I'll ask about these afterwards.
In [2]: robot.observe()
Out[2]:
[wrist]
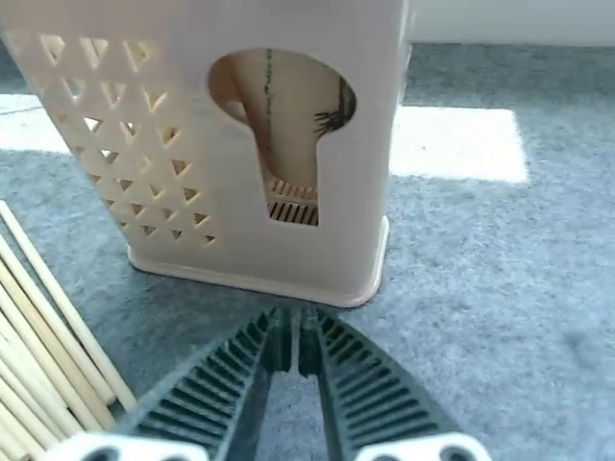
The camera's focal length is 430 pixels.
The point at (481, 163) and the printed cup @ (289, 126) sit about 7.3 inches from each other.
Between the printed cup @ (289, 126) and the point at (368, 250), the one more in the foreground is the printed cup @ (289, 126).
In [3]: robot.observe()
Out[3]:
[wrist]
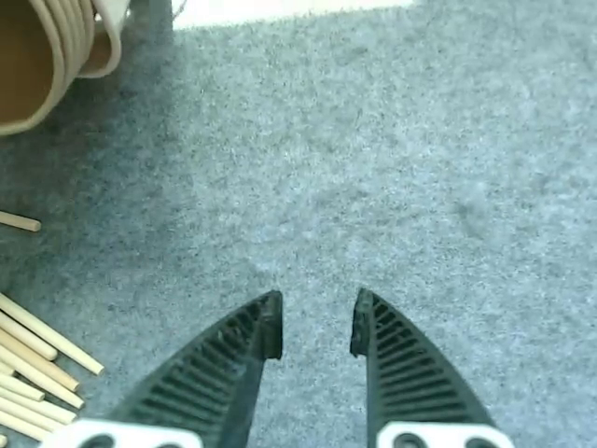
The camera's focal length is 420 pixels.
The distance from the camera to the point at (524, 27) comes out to 9.2 inches.
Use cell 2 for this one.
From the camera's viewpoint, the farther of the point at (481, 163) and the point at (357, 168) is the point at (481, 163).
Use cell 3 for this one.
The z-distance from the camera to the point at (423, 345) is 4.1 inches.
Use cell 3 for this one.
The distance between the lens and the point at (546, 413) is 7.4 inches.
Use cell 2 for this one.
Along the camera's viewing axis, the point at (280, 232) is 7.6 inches out.
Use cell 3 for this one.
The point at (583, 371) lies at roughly 7.5 inches from the camera.
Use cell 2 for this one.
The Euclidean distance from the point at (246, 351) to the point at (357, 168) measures 3.1 inches.
